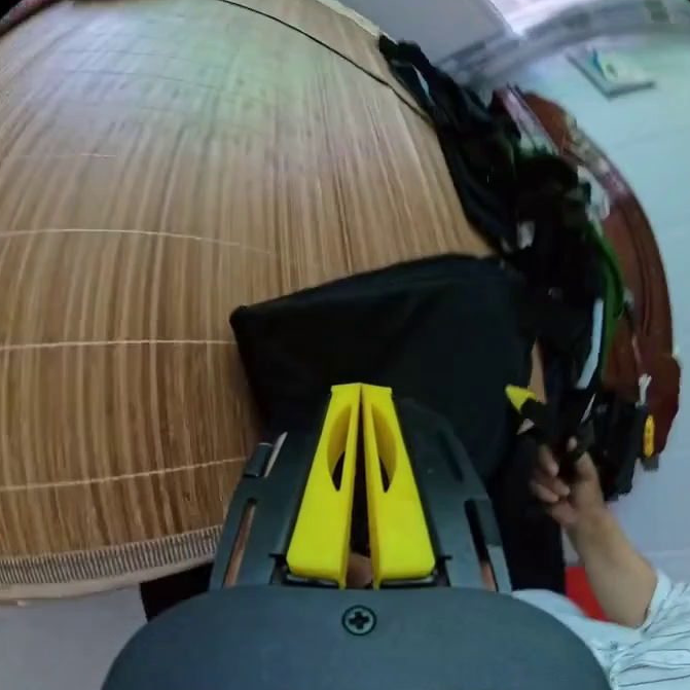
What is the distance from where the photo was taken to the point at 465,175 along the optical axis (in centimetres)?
110.3

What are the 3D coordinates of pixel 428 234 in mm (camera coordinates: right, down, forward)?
(221, -307, 750)

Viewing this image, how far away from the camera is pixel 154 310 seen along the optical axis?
28.7cm

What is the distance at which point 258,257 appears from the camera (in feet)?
1.294

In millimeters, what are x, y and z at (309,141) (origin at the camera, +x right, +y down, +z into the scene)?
(-80, -436, 541)

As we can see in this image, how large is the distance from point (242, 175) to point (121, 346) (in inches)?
12.50

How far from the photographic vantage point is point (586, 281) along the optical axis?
1.276 meters

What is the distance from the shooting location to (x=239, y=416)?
1.033 feet

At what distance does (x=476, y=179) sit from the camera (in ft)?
3.781

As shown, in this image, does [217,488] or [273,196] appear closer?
[217,488]

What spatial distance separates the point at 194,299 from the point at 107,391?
0.143 meters

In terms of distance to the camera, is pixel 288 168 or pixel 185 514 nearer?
pixel 185 514

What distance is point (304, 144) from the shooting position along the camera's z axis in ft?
1.737

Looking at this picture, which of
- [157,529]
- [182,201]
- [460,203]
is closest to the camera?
[157,529]

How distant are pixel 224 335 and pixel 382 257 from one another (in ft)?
1.209

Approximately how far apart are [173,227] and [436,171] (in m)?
0.987

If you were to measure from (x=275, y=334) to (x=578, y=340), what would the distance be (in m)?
1.638

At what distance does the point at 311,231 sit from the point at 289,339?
0.240m

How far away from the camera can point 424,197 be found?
0.809 meters

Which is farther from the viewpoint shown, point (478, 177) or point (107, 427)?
point (478, 177)

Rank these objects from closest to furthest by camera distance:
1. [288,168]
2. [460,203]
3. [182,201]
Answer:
[182,201]
[288,168]
[460,203]

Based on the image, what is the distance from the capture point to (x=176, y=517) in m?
0.234

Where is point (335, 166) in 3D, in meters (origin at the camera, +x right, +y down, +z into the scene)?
(-0.024, -0.388, 0.570)
